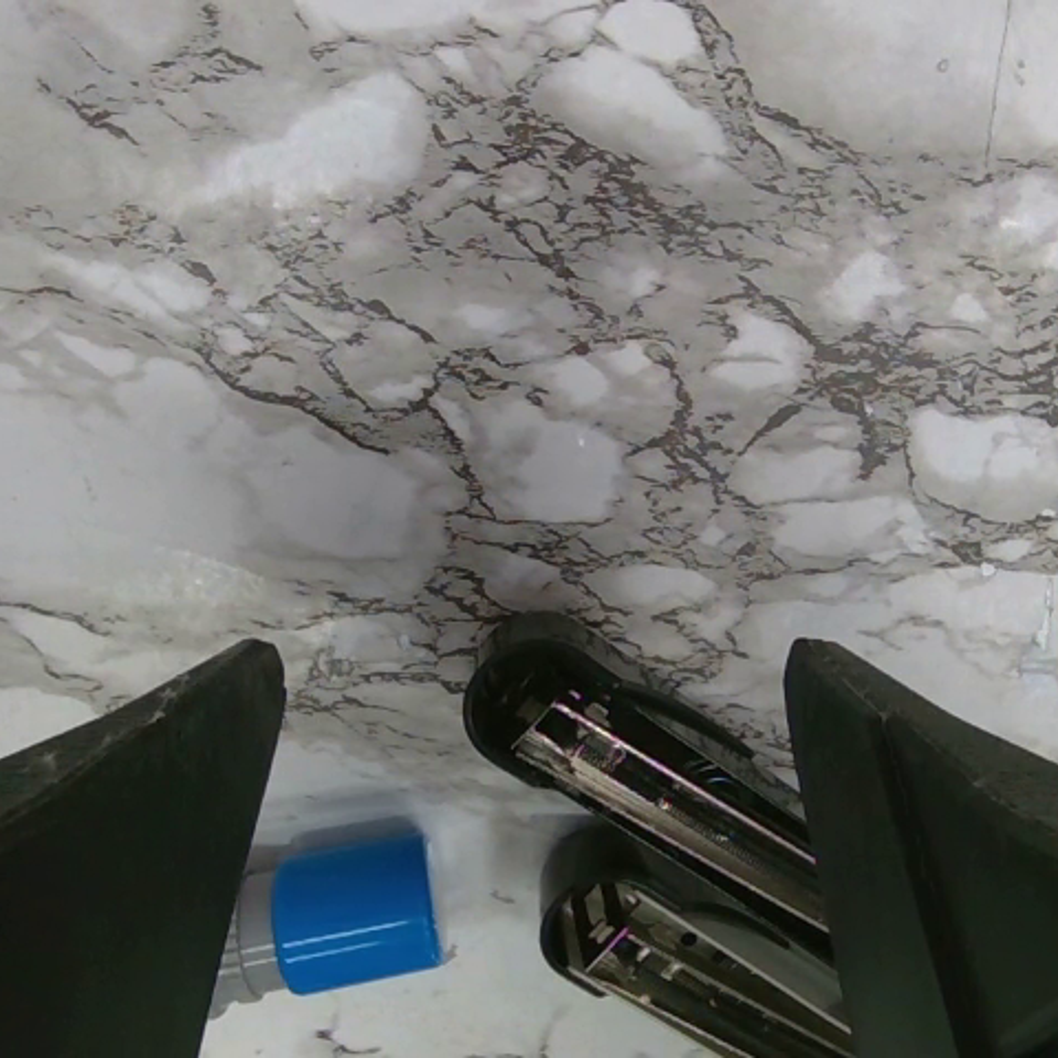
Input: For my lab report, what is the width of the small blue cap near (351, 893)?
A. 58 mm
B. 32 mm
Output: B
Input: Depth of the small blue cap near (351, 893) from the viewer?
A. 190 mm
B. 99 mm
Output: A
